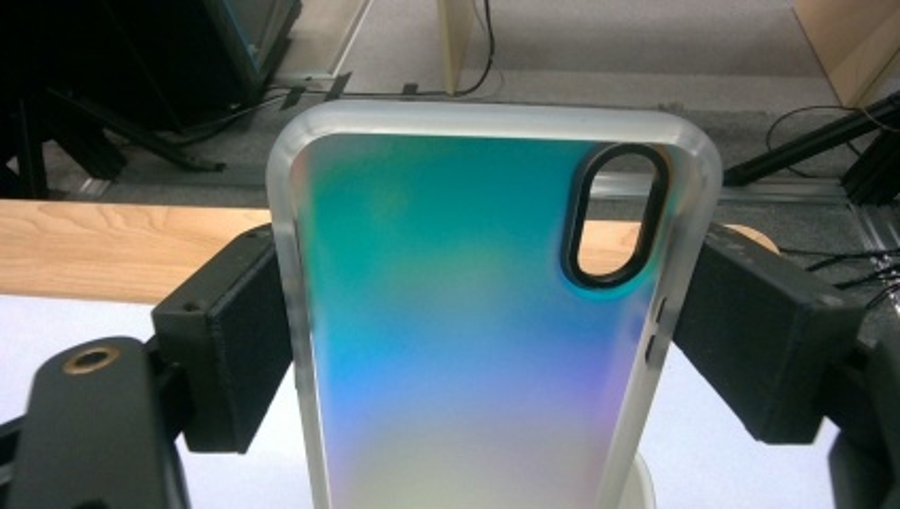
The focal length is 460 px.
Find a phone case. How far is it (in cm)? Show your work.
Position in the image: (478, 319)
Opposite edges: (287, 304), (682, 304)
Span in pixels = 682 - 287 = 395 px
Real span ≈ 7.5 cm
Distance = focal length * real span / span in pixels = 460 * 7.5 / 395 = 8.7 cm
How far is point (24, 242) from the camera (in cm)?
38.2
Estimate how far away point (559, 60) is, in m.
1.55
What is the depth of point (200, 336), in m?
0.07
